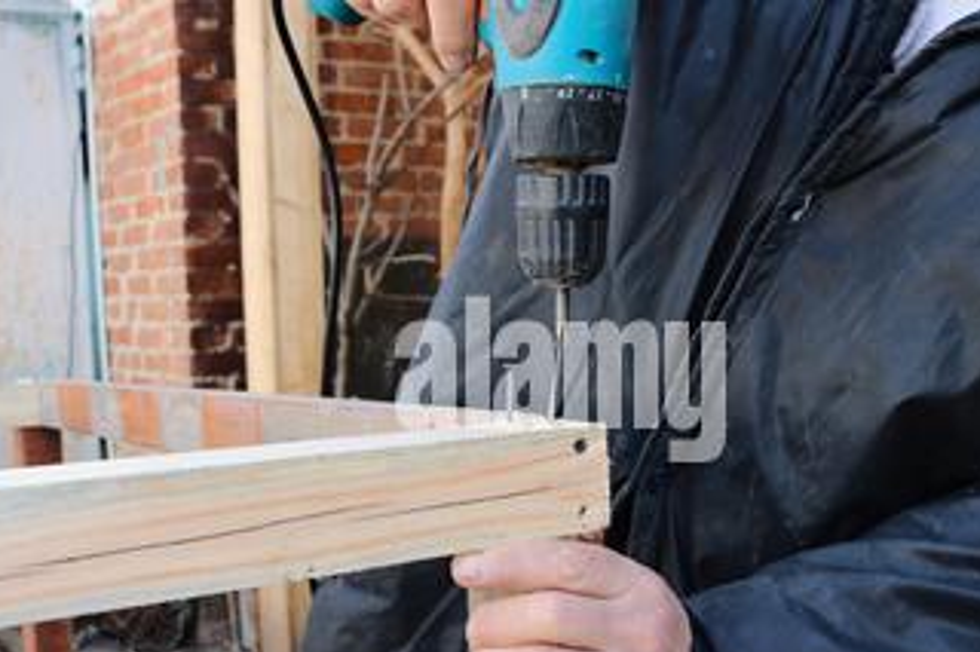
How far is the wooden post located at 47,650 away from the drill bit located at 558,350? Answer in cm. Don't use digits.
forty-nine centimetres
How far away from the viewer does the wooden post located at 47,650 sit? Answer in cm. Don't use digits.
one hundred sixteen centimetres
